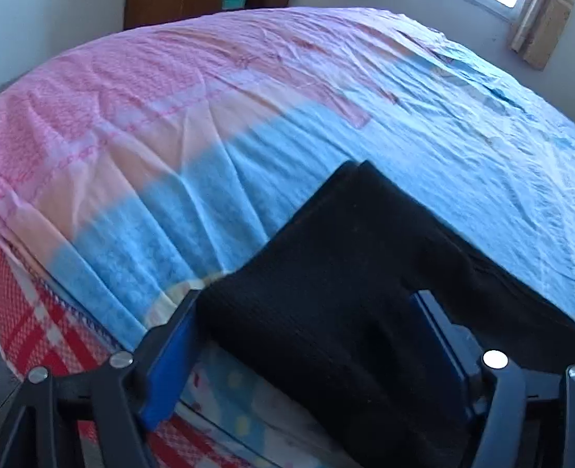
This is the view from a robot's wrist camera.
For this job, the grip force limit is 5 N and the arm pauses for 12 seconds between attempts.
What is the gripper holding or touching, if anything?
It seems to be touching black fabric.
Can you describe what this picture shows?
A gripper is positioned over a bed with a pink, peach and blue cover, where a piece of black fabric is lying.
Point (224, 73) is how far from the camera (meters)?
0.253
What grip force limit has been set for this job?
5 N
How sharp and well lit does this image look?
The image is somewhat soft and blurry, with moderate indoor-looking light that is brighter toward the upper right.
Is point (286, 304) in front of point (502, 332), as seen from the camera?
yes
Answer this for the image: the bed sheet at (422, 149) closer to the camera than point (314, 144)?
no
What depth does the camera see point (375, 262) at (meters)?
0.134
